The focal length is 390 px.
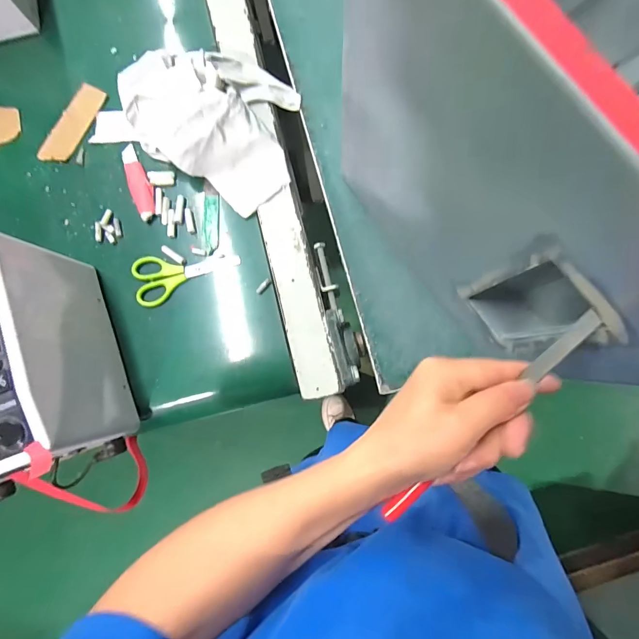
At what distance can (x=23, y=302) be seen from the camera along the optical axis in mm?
351

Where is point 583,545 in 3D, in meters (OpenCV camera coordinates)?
(0.725, 0.619, 1.056)

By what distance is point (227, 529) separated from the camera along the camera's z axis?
0.227 metres

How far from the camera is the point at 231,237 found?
18.75 inches

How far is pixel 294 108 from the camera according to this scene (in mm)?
497

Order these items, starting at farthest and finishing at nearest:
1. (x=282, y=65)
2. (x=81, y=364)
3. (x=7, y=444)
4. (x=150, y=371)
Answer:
(x=282, y=65)
(x=150, y=371)
(x=81, y=364)
(x=7, y=444)

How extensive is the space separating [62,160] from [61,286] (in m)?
0.204

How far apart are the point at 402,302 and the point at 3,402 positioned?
39.7 centimetres

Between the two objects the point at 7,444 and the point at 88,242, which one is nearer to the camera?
the point at 7,444

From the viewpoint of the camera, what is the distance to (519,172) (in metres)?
0.203

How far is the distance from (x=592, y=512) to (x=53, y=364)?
53.99 inches

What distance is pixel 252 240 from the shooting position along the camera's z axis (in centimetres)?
47.1

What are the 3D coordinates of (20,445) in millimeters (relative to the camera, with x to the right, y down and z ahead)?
(-247, 104, 318)

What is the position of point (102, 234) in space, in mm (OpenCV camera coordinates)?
(-272, -107, 482)

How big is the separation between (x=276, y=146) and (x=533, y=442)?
47.03 inches

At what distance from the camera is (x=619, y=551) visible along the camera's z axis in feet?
3.398

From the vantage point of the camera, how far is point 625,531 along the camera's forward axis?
1066mm

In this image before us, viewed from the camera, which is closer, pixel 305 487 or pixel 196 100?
pixel 305 487

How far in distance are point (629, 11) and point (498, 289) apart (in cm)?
42.8

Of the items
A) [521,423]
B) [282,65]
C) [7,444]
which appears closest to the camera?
[521,423]

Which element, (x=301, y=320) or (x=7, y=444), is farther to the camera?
(x=301, y=320)

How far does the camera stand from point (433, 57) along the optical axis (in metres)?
0.208

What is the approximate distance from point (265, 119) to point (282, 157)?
2.62 inches
